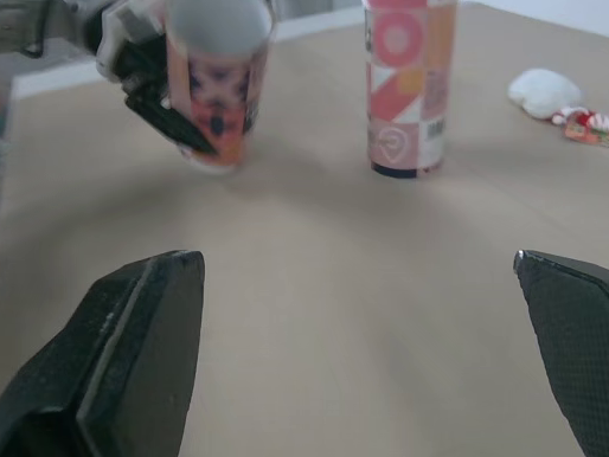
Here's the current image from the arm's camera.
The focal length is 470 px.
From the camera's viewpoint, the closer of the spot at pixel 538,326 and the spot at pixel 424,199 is the spot at pixel 538,326.
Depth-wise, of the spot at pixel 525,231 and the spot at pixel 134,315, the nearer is the spot at pixel 134,315.
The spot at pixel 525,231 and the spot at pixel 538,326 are 244 mm apart.
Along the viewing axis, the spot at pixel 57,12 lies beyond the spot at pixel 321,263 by 57 mm.
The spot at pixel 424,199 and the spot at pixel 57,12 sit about 323 mm from each other.
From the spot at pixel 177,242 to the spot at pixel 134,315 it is 286 mm.
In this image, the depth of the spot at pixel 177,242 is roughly 343 mm.
